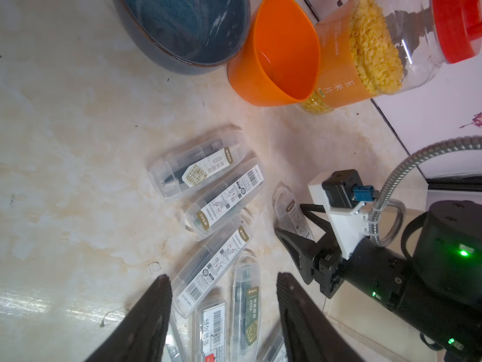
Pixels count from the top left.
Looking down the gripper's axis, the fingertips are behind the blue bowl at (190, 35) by 22.7 cm.
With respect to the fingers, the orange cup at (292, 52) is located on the right.
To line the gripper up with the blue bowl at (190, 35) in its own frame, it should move 3.8 cm to the left and 11.7 cm up.
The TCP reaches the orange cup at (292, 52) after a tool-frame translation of 10.1 cm to the right, 10.2 cm up and 26.8 cm forward.
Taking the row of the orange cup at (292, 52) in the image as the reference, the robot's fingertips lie below it.
